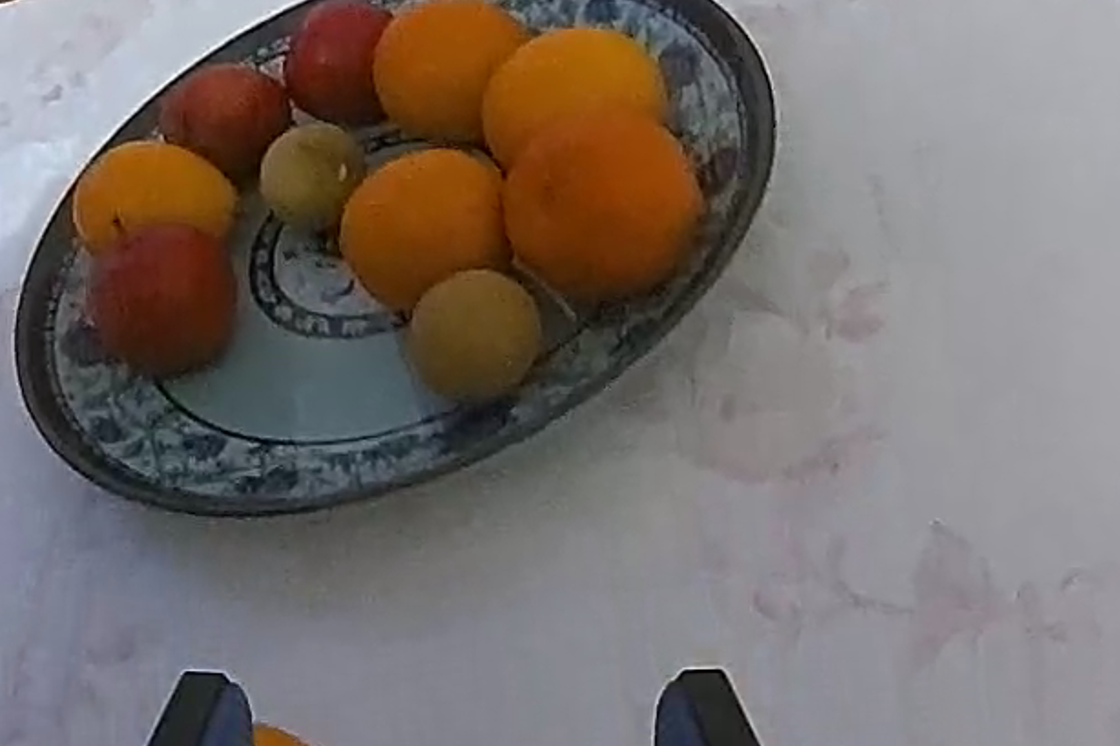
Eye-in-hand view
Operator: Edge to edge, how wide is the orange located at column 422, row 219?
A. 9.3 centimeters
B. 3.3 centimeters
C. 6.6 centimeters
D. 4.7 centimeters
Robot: B
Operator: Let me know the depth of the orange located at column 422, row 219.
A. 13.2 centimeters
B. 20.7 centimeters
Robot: B
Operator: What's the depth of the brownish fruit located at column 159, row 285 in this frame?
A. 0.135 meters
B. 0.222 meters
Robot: B
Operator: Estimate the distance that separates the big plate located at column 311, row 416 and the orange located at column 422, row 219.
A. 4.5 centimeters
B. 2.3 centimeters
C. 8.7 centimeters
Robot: A
